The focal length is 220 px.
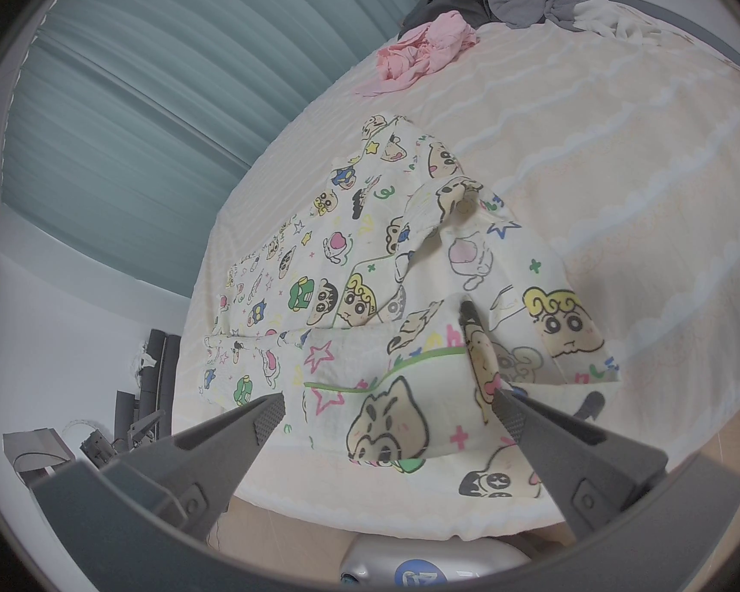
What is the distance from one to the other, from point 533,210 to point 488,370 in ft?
0.417

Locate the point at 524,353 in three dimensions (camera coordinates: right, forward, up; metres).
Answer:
(0.086, 0.107, -0.033)

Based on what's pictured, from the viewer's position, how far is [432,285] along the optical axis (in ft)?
0.542

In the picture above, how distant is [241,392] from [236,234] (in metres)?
0.581

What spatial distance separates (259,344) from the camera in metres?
0.286

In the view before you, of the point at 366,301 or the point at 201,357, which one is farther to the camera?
the point at 201,357

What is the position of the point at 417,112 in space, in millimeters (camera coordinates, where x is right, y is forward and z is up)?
(69, 267, 275)

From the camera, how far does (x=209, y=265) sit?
79.6cm

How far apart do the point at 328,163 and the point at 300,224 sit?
14.9 cm

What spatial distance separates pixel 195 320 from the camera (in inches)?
27.31

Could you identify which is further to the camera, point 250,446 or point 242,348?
point 242,348

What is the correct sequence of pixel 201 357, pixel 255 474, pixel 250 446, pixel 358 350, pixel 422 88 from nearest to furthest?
1. pixel 250 446
2. pixel 358 350
3. pixel 255 474
4. pixel 422 88
5. pixel 201 357

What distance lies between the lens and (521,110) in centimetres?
15.9

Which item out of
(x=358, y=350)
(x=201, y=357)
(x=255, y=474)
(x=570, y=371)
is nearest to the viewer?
(x=570, y=371)

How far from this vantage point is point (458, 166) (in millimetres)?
186

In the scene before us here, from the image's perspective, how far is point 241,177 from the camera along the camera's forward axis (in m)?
1.293

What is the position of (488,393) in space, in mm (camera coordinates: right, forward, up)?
(56, 93, -47)

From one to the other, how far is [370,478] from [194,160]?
1.804 meters

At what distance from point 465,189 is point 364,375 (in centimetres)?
14.1

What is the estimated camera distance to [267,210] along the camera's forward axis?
0.530 metres

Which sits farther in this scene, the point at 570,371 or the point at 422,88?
the point at 422,88

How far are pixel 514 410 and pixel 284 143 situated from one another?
3.408 feet

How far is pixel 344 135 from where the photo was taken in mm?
400
